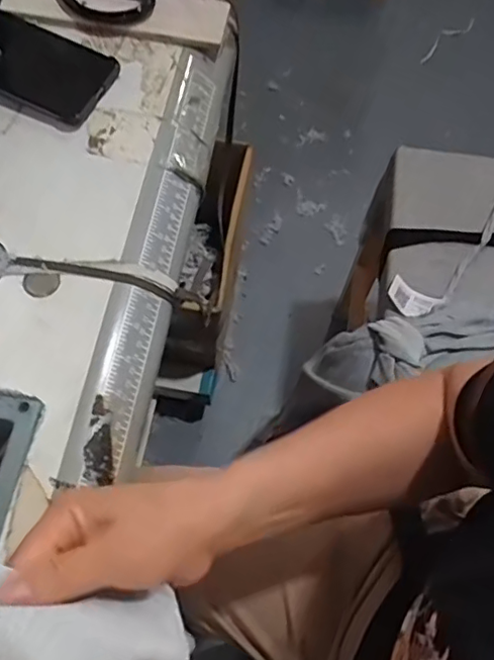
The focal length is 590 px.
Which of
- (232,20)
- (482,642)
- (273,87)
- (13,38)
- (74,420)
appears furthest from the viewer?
(273,87)

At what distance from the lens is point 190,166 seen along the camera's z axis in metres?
0.48

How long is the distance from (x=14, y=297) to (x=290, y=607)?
1.091 feet

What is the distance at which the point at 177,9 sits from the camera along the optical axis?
1.688 feet

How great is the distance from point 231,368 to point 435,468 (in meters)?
0.84

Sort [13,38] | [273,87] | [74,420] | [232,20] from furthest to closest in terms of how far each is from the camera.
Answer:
[273,87] > [232,20] > [13,38] > [74,420]

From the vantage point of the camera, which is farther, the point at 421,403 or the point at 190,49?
the point at 190,49

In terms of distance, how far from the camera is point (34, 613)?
0.26 m

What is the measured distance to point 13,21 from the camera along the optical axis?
489 millimetres

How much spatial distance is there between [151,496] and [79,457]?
89mm

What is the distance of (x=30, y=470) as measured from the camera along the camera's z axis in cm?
36.6

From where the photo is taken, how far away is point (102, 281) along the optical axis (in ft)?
1.38

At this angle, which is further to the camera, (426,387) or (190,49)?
(190,49)

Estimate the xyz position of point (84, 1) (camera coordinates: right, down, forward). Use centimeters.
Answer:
(-14.4, -28.9, 52.3)

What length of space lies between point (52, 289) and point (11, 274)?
31 millimetres

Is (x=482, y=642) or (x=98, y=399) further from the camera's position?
(x=98, y=399)

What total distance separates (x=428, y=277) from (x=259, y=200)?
0.69m

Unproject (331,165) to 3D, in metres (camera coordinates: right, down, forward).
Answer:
(0.201, -0.391, 1.416)

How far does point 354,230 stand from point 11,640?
3.983 feet

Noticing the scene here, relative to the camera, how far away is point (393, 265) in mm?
790

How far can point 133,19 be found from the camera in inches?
20.09

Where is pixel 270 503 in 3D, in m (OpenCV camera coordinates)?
(0.013, 0.100, 0.335)

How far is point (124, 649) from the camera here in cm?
27.8
